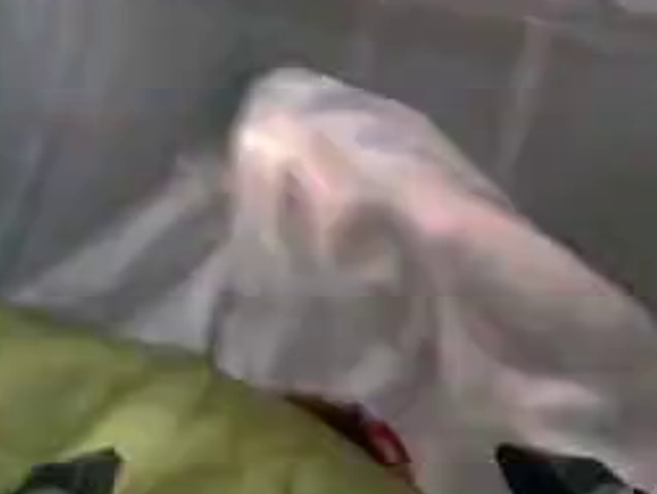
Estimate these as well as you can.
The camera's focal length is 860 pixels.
farther from viewpoint the spot at pixel (151, 388) vs the spot at pixel (520, 370):
spot at pixel (151, 388)
camera-nearest of the spot at pixel (29, 276) and the spot at pixel (603, 209):
spot at pixel (603, 209)
the spot at pixel (125, 477) z distance from camera (meters):
0.34
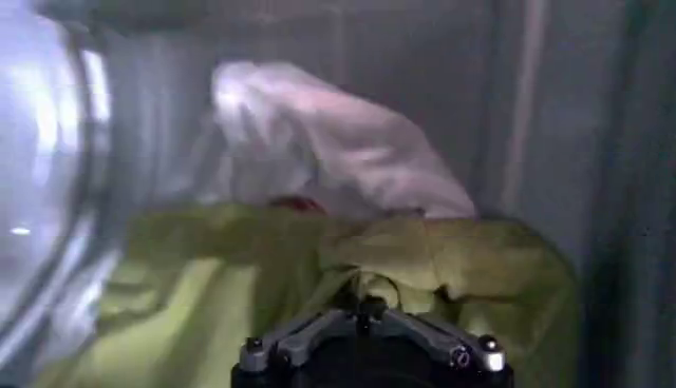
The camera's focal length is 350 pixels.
camera-nearest of the spot at pixel (383, 50) and the spot at pixel (30, 321):
spot at pixel (383, 50)
the spot at pixel (523, 63) z distance from camera (meters):
0.23
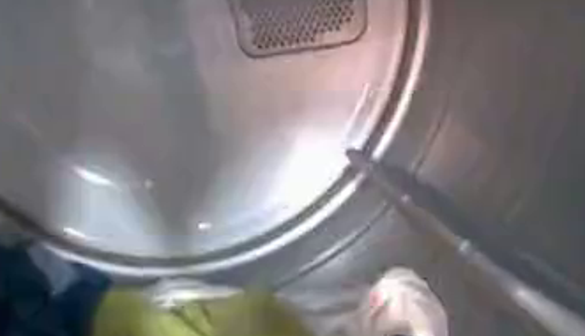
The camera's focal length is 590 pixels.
camera-nearest of the drum near (158, 52) and the spot at pixel (584, 204):
spot at pixel (584, 204)
the spot at pixel (329, 140) z distance from camera (meters):
0.79
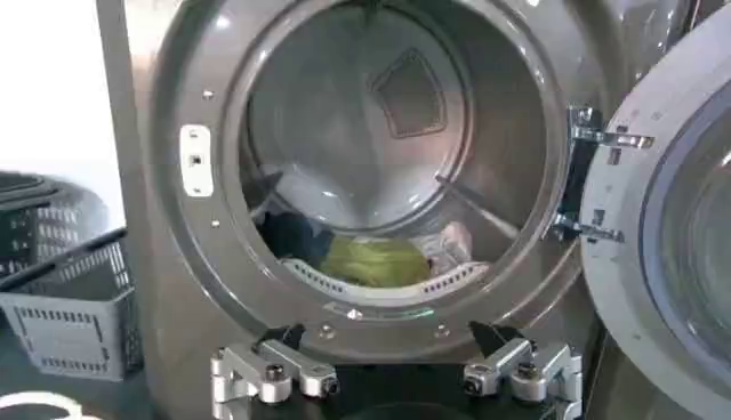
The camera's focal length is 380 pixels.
the spot at pixel (35, 17) z distance from camera (meters):
0.54
